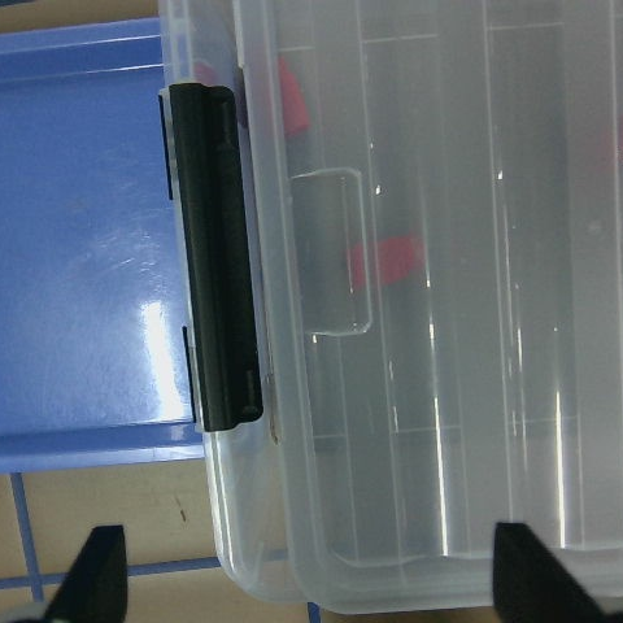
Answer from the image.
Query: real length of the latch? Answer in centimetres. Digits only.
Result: 17.7
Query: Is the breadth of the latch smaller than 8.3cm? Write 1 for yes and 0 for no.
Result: 1
